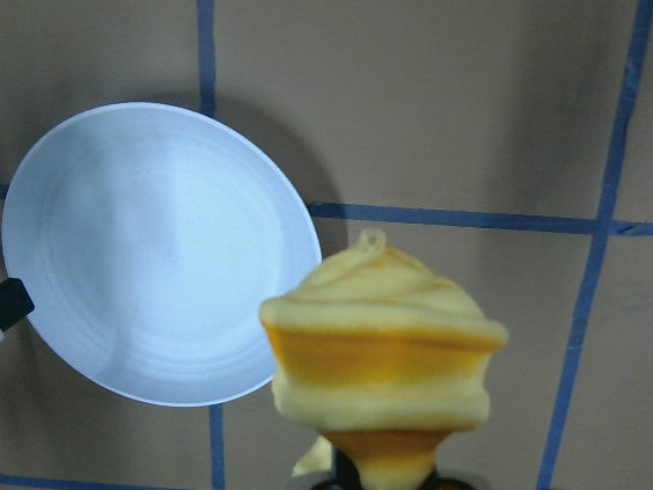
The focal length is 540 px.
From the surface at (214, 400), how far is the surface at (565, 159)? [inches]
10.7

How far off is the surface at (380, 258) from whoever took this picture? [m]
0.127

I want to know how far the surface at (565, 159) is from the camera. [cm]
32.1

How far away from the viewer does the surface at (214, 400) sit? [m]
0.362

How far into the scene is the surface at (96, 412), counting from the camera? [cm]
40.7

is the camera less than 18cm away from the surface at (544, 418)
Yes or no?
No.

